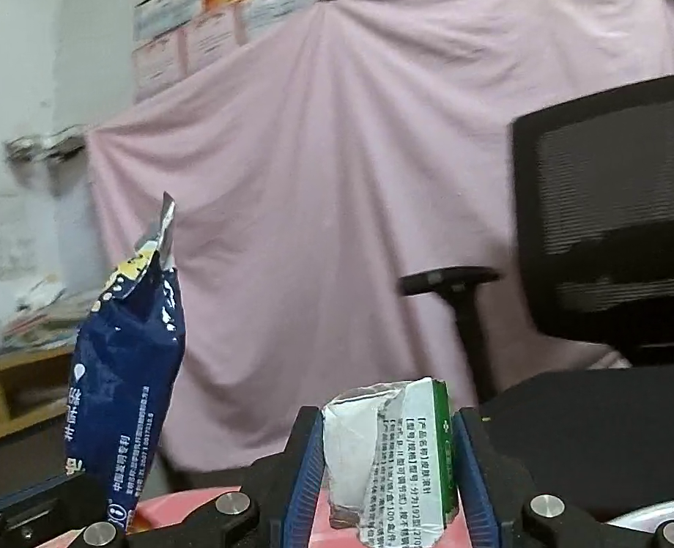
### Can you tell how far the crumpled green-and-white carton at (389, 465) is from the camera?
Its depth is about 0.094 metres.

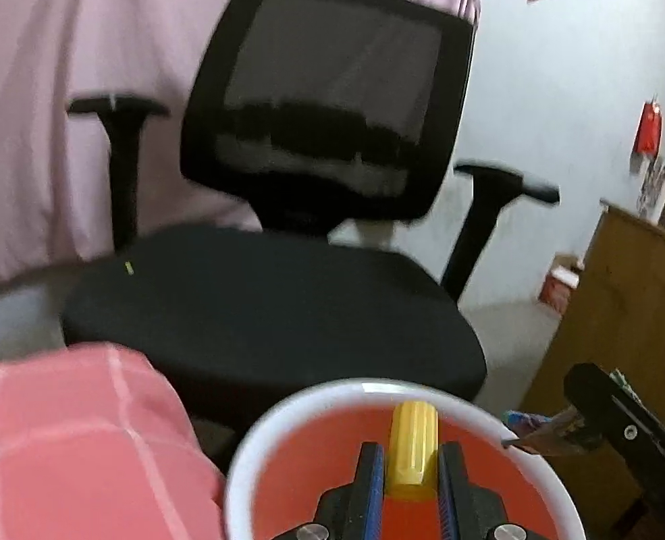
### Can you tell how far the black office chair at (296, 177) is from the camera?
Its depth is about 0.744 metres.

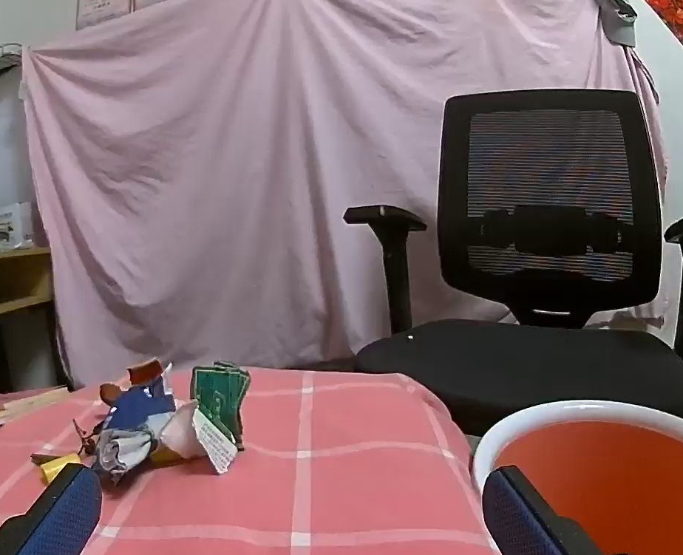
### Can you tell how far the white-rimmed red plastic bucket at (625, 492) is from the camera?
Its depth is about 0.380 metres.

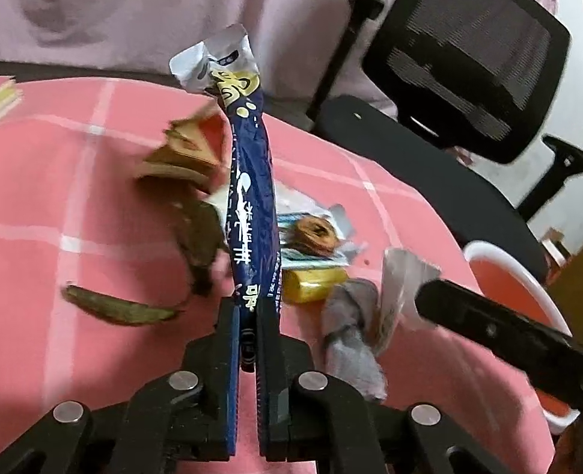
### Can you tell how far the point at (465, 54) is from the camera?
Its depth is about 0.729 metres.

